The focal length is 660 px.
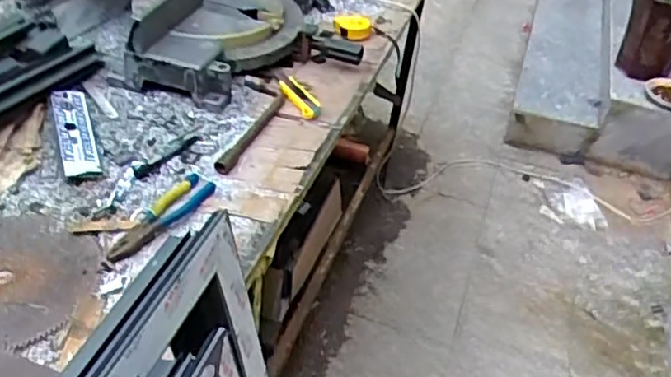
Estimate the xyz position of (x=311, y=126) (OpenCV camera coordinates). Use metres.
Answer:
(-0.042, -0.109, 1.152)

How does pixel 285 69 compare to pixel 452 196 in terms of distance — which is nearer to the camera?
pixel 285 69

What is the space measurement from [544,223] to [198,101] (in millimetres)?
1324

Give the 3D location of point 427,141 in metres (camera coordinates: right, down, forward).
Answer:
(0.345, -0.175, 2.479)

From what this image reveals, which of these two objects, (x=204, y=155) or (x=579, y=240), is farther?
(x=579, y=240)

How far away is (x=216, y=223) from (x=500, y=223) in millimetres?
1607

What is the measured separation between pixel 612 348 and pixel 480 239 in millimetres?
494

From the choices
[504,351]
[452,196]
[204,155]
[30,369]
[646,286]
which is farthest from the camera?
[452,196]

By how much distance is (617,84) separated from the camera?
245.3 centimetres

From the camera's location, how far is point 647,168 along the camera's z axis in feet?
7.632

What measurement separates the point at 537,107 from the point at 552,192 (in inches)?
15.81

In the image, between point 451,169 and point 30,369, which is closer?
point 30,369

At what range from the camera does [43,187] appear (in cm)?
101.1

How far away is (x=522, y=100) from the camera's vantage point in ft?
8.087

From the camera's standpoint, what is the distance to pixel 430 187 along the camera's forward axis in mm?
2243

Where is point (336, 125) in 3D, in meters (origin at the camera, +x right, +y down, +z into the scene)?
(0.002, -0.111, 1.162)

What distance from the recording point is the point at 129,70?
47.39 inches

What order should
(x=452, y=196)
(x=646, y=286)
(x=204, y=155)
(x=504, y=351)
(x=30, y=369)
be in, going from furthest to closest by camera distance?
(x=452, y=196) > (x=646, y=286) > (x=504, y=351) > (x=204, y=155) > (x=30, y=369)

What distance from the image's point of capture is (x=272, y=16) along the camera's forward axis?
135.9cm

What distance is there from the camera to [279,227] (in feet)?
3.121

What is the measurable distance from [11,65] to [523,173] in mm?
1698

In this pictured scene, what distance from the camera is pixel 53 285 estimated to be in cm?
84.4

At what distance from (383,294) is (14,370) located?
127.8 cm
